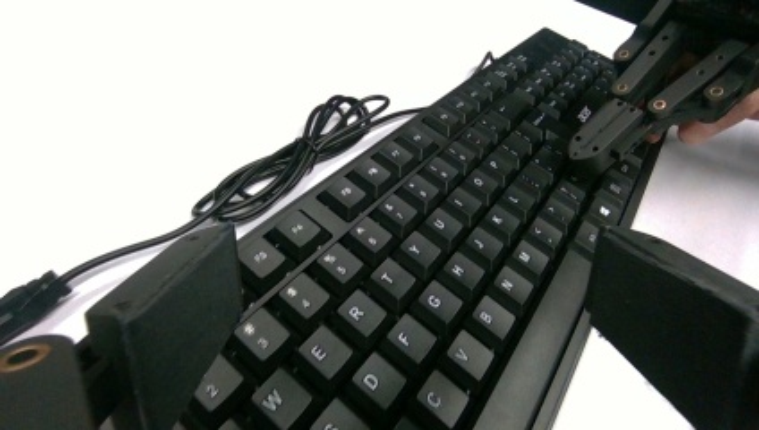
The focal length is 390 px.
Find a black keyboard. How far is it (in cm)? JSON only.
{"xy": [412, 328], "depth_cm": 13.8}
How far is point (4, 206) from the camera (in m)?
0.16
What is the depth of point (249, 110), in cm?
23.0
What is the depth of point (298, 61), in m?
0.27
